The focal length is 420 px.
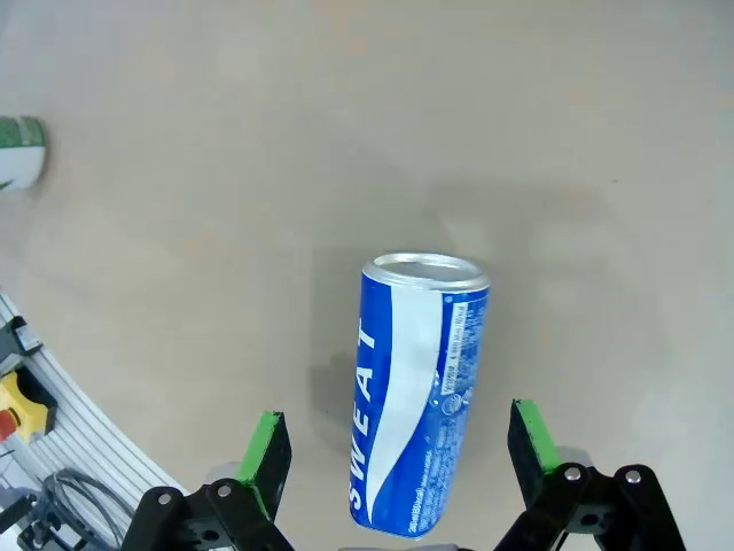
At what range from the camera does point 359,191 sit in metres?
0.174

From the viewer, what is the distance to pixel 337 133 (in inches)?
6.66

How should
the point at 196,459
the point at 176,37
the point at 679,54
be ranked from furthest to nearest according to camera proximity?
1. the point at 196,459
2. the point at 176,37
3. the point at 679,54

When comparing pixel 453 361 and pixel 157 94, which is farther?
pixel 157 94

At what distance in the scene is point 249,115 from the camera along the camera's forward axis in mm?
178

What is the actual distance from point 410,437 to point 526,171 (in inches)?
4.42

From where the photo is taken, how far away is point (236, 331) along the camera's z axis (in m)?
0.210

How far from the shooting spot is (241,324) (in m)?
0.208

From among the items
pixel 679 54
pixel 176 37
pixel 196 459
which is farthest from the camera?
pixel 196 459

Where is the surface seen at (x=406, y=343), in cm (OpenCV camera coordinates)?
(1.6, 1.8, 13.4)

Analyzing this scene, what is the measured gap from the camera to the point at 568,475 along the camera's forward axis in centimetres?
8.7

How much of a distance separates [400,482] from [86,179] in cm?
24.5

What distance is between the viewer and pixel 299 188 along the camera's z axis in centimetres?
18.0

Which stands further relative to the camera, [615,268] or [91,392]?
[91,392]

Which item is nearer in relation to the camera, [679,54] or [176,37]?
[679,54]

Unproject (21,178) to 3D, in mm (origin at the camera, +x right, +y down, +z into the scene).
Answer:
(-230, -76, 211)

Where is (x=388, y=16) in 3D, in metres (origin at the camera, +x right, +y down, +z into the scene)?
(0.014, -0.115, 0.150)

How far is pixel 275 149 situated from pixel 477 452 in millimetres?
177

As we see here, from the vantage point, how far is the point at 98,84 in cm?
19.8

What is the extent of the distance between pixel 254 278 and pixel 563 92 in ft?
0.535

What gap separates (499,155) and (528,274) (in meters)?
0.051

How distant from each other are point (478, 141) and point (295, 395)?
0.495 feet

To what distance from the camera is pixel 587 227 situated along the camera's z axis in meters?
0.152
